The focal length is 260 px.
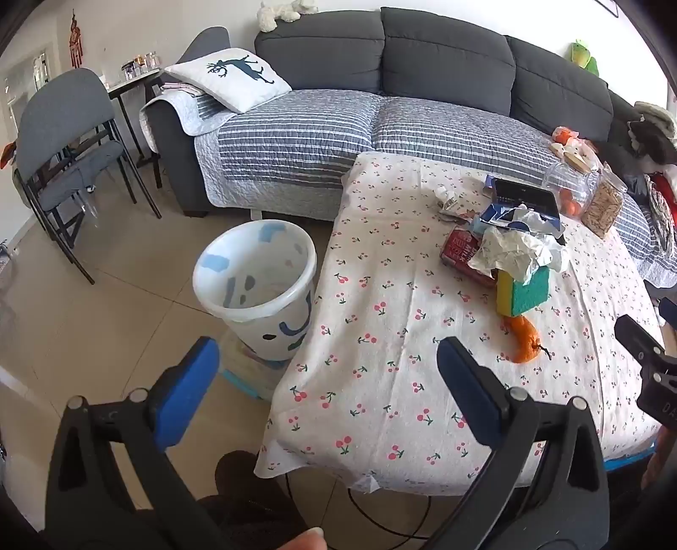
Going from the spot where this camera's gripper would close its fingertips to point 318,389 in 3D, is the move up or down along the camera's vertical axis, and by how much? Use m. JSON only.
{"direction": "down", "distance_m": 0.080}

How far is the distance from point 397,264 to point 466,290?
9.7cm

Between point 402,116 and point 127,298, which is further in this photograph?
point 127,298

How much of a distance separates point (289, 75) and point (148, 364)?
1167 millimetres

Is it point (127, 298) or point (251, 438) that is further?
point (127, 298)

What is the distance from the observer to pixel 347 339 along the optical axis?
0.263 metres

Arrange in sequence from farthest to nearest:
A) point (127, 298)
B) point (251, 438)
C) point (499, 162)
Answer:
point (127, 298) → point (499, 162) → point (251, 438)

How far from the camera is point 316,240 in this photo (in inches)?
32.52

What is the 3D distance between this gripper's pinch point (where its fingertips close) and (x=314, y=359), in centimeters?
13.2

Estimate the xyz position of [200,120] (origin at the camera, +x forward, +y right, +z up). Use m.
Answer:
(0.696, -0.425, 0.489)

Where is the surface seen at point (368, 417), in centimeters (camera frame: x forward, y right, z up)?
(20.1, 3.6, -13.3)

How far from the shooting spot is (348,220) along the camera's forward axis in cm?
39.7

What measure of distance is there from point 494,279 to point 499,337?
69mm

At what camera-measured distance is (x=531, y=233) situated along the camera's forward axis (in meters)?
0.203

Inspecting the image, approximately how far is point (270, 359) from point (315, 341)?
215 millimetres

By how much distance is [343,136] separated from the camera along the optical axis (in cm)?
58.1

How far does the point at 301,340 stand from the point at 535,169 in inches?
26.87

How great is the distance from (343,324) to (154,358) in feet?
1.968

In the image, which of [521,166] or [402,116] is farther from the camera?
[402,116]

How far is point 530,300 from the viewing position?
239mm

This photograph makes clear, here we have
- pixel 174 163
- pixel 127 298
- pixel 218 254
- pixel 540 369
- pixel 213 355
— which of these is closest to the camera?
pixel 213 355

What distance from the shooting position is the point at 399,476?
0.162 m

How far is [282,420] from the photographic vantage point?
208 millimetres

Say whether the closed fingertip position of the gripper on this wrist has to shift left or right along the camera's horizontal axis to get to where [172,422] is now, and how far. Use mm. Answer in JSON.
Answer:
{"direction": "left", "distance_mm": 50}

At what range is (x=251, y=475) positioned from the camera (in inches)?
13.20

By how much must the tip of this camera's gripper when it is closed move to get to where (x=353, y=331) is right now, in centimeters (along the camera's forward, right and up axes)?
(13.7, 2.7, -3.4)

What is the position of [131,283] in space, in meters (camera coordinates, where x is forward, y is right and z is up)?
(0.748, -0.711, -0.062)
